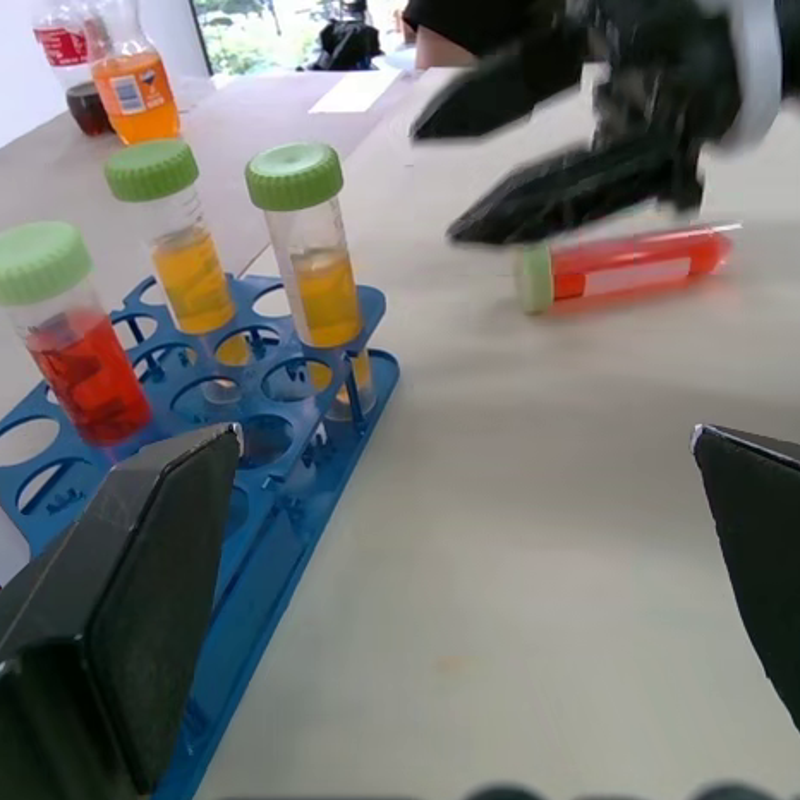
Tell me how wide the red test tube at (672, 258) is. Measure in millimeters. 32 mm.
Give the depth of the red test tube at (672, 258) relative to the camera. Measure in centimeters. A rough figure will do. 35 cm.
